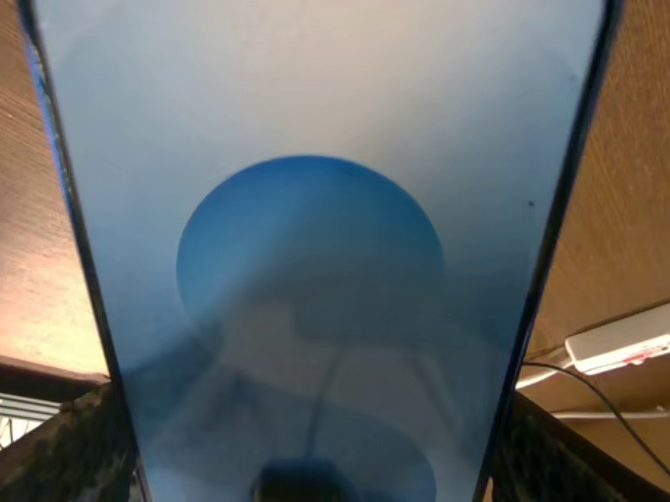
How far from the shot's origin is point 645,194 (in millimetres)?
265

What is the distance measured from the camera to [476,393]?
0.275 feet

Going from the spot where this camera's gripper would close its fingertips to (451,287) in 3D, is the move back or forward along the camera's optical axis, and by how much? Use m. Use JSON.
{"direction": "back", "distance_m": 0.022}

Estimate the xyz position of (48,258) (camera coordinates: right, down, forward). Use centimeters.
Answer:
(-16.3, 0.4, 25.0)

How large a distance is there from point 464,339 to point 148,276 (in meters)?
0.054

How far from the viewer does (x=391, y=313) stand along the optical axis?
0.075 meters

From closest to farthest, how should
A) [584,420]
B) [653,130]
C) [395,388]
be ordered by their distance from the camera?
[395,388] < [653,130] < [584,420]

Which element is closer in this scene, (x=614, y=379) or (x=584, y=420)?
(x=614, y=379)

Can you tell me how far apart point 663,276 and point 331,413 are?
36.3cm

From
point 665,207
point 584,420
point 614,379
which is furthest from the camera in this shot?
point 584,420

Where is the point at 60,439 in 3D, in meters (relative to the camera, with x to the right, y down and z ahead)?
(-0.045, 0.031, 0.073)

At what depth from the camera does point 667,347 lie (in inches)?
16.05

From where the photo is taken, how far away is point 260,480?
0.094 m

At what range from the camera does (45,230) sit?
0.756 feet

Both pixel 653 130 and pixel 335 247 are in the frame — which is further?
pixel 653 130

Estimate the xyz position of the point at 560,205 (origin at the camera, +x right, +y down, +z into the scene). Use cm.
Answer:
(3.3, -0.7, 6.7)

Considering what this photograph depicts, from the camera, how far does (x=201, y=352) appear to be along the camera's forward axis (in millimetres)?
79

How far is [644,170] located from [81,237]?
275 mm

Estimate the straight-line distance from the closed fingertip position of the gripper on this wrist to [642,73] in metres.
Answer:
0.202

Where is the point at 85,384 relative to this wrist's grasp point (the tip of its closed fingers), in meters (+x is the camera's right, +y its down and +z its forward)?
(-0.218, 0.085, 0.298)

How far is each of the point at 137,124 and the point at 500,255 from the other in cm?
5.7

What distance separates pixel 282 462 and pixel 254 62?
7.5cm

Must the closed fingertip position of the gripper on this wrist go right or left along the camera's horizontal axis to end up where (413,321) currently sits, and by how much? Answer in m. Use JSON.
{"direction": "right", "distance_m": 0.017}

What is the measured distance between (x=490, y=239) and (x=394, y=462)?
0.051 m

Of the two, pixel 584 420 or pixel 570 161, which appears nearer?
pixel 570 161

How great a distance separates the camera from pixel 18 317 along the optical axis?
0.295 metres

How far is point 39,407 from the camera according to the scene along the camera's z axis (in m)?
0.383
